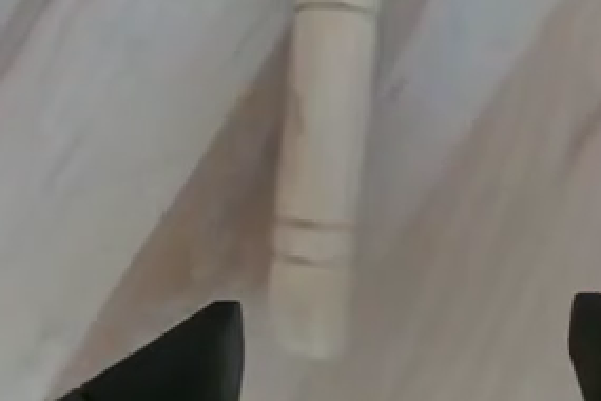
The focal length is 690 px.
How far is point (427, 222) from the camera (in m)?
0.16
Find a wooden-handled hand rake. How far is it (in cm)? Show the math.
Location: (317, 131)
Edges: (287, 80), (371, 88)
Apparent span = sqrt((371 - 287)^2 + (88 - 80)^2) = 84 px
Actual span ≈ 1.7 cm
Depth = focal length * actual span / apparent span = 690 * 1.7 / 84 = 14.0 cm
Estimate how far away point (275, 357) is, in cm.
15.4
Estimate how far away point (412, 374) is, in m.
0.16
